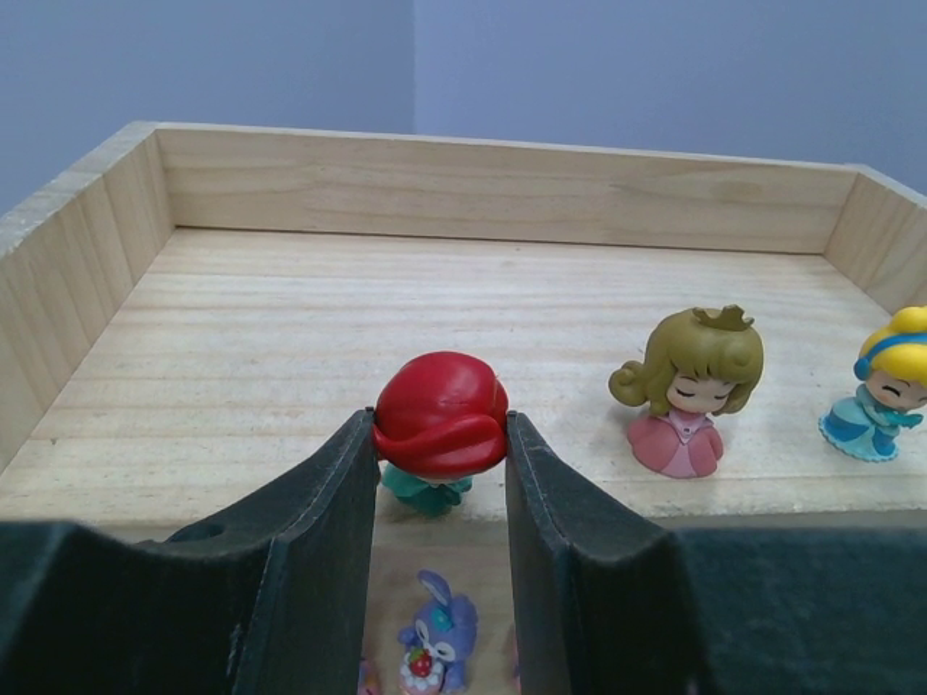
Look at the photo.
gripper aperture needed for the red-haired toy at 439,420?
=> 3.2 cm
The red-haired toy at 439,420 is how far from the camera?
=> 13.1 cm
